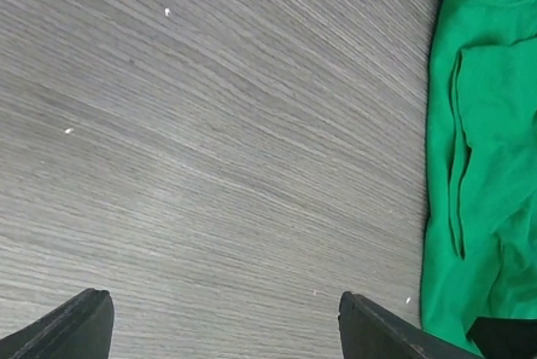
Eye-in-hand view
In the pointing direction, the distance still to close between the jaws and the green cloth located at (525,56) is 0.241 m.
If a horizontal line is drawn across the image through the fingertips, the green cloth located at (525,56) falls above it.
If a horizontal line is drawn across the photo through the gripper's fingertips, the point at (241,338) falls below it.
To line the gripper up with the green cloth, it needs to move 0.219 m right.
